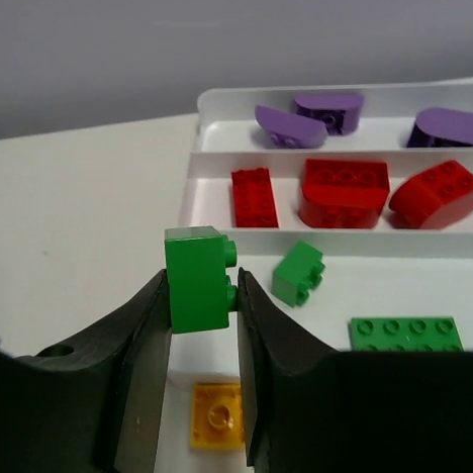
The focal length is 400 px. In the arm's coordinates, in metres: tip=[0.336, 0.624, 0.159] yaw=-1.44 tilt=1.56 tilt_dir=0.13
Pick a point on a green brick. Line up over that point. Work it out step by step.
Green brick: pixel (394, 334)
Spot straight below the gripper: (205, 280)
Gap right in the picture ≈ 0.106 m
Gap up in the picture ≈ 0.024 m (as if seen from straight overhead; perspective puts the point's pixel below the landing spot)
Picture right, in the arm's axes = (cos(yaw), sin(yaw)) = (cos(-1.44), sin(-1.44)) = (0.130, -0.991)
Picture up, in the arm's axes = (-sin(yaw), cos(yaw)) = (0.991, 0.130)
Move = gap right × picture right + gap up × picture up = 0.106 × (0.130, -0.991) + 0.024 × (0.991, 0.130) = (0.038, -0.102) m
Goal = tip + move = (0.336, 0.624) + (0.038, -0.102) = (0.374, 0.522) m
Length of the move = √(0.038² + (-0.102)²) = 0.109 m
Lined up to begin with (within 0.02 m)? 0.109 ≥ 0.02, so no
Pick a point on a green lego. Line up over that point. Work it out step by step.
Green lego: pixel (198, 253)
Spot straight below the gripper: (205, 280)
Gap right in the picture ≈ 0.000 m
Gap up in the picture ≈ -0.005 m (as if seen from straight overhead; perspective puts the point's pixel above the landing spot)
Picture right, in the arm's axes = (cos(yaw), sin(yaw)) = (cos(-1.44), sin(-1.44)) = (0.130, -0.991)
Picture up, in the arm's axes = (-sin(yaw), cos(yaw)) = (0.991, 0.130)
Move = gap right × picture right + gap up × picture up = 0.000 × (0.130, -0.991) + (-0.005) × (0.991, 0.130) = (-0.005, -0.001) m
Goal = tip + move = (0.336, 0.624) + (-0.005, -0.001) = (0.331, 0.623) m
Length of the move = √((-0.005)² + (-0.001)²) = 0.005 m
Lined up to begin with (within 0.02 m)? 0.005 < 0.02, so yes
